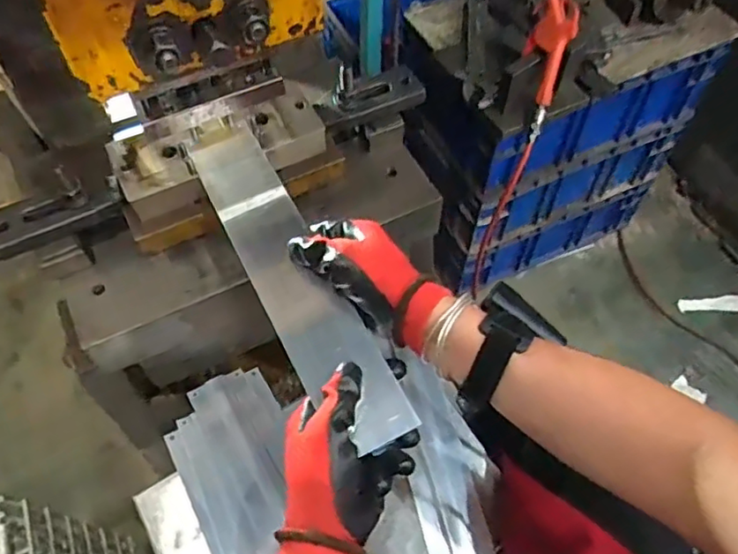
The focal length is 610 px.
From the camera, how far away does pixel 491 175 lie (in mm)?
1062

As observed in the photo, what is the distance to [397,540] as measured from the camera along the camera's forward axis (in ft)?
1.926

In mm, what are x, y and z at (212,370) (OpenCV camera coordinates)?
(-306, 184, 1200)

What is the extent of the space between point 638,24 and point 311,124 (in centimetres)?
79.2

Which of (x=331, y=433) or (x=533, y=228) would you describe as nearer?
(x=331, y=433)

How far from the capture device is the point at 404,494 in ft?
1.999

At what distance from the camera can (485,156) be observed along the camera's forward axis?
1.050 m

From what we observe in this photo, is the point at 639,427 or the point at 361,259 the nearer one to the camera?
the point at 639,427

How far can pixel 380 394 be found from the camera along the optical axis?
0.439 m

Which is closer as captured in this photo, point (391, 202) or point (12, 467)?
point (391, 202)

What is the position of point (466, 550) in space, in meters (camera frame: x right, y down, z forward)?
(0.093, 0.259, 0.580)

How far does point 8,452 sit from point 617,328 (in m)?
1.316

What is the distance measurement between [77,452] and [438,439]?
2.643 feet

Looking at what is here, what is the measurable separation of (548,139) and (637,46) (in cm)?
21.1

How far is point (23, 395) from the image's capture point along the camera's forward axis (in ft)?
4.030

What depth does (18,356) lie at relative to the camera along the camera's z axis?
1260 mm

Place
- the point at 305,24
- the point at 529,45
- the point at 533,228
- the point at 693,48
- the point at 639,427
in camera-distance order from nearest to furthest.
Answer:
the point at 639,427 → the point at 305,24 → the point at 529,45 → the point at 693,48 → the point at 533,228

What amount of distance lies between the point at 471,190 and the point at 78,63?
2.726 feet

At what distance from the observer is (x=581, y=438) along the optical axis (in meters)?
0.412

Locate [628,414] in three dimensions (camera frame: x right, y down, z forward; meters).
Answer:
(0.166, 0.088, 0.391)

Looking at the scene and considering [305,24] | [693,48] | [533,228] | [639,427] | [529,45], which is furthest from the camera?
[533,228]

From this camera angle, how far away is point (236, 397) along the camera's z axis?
641mm

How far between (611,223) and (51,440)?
131.0 cm
